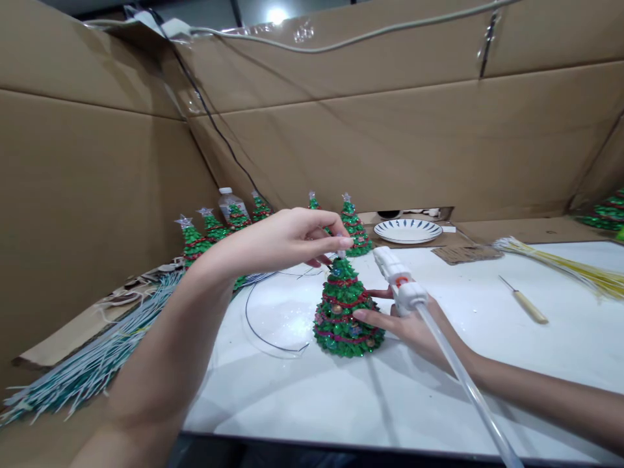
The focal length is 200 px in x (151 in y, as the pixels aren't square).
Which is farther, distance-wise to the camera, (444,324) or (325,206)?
(325,206)

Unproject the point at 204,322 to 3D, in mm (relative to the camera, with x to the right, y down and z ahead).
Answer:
(-89, 99, 180)

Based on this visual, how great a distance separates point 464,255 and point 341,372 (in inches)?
15.01

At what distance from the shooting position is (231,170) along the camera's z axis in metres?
0.65

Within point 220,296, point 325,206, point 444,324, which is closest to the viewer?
point 220,296

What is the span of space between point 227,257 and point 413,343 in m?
0.20

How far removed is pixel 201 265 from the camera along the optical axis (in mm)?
148

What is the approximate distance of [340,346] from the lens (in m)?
0.25

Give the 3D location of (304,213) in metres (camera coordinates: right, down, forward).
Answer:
(-0.005, -0.023, 0.172)

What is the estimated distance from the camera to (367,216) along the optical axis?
0.76 meters

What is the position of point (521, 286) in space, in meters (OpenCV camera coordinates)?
(0.353, 0.118, 0.306)

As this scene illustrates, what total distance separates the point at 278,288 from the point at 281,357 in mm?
168

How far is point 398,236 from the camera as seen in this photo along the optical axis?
55.1 cm

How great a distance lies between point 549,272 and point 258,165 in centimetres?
75.7

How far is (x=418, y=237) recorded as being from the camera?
1.747 feet

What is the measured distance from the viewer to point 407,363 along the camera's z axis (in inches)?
8.99

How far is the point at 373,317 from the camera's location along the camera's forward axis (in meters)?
0.21

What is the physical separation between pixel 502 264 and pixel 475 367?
32.6 cm

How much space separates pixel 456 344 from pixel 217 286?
0.755ft

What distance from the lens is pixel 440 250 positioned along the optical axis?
456 mm

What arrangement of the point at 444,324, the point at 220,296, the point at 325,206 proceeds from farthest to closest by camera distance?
the point at 325,206 > the point at 444,324 > the point at 220,296

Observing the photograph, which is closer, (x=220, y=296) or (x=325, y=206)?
(x=220, y=296)
